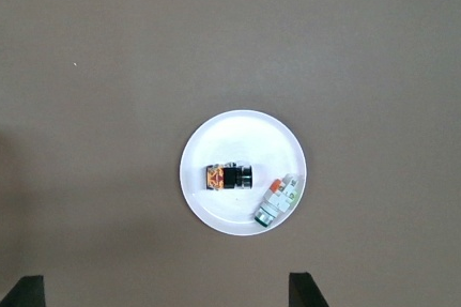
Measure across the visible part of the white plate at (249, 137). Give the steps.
Real size ≈ 18.6 cm
Edge pixels: (180, 172), (306, 172)
Apparent size = 306 − 180 = 126 px
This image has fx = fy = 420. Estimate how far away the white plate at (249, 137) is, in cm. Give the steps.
Depth = focal length × real size / apparent size = 420 × 18.6 / 126 = 62.0 cm
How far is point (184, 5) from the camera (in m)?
0.617
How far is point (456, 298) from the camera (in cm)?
62.0
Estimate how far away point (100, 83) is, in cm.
62.3
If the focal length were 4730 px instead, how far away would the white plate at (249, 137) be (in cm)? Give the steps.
Depth = focal length × real size / apparent size = 4730 × 18.6 / 126 = 698.2 cm
